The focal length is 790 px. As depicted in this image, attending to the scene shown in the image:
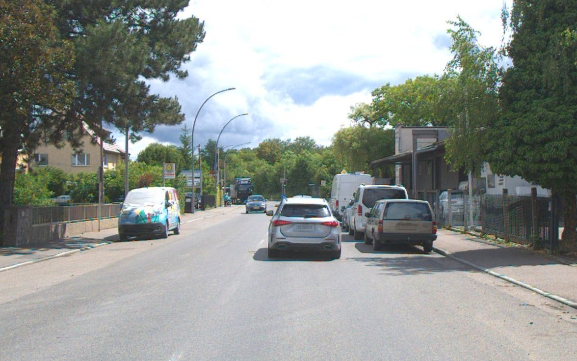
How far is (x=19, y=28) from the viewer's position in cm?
1803

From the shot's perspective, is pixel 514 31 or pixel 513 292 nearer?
pixel 513 292

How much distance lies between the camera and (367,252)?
851 inches

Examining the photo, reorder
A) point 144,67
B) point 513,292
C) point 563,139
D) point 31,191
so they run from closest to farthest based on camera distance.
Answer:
point 513,292 < point 563,139 < point 144,67 < point 31,191

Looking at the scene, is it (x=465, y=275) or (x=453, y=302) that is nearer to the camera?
(x=453, y=302)

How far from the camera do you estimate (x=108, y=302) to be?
37.8 feet

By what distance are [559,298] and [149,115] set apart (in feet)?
62.5

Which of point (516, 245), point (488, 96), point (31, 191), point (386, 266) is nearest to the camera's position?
point (386, 266)

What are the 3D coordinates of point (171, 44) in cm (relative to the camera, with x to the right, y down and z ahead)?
(-387, -431, 2662)

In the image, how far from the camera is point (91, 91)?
2914 cm

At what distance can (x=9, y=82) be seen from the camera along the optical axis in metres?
19.5

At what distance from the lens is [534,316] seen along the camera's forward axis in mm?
10291

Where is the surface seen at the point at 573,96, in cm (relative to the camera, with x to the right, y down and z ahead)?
(689, -193, 1899)

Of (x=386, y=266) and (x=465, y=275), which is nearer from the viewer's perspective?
(x=465, y=275)

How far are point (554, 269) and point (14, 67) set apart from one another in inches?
515

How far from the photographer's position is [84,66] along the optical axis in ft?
80.6

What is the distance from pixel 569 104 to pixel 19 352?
49.0 ft

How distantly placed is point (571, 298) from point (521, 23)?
10201 mm

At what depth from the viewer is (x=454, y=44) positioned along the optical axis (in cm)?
2106

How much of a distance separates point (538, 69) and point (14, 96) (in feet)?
42.4

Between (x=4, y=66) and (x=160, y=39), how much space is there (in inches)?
253

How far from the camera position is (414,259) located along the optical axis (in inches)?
778

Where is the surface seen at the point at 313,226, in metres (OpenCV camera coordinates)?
(0.60, 1.02, 18.52)
